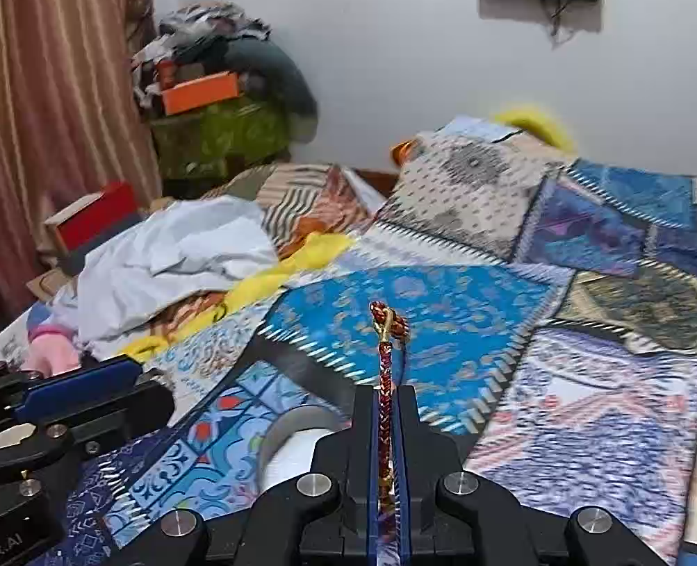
Using depth, how far is point x=134, y=81 from point x=652, y=164?
About 204 centimeters
Where along the depth axis is point x=654, y=51, counting from the camera?
About 94 centimeters
Compute the depth of point x=138, y=24 in camera coordinates.
About 162 centimeters
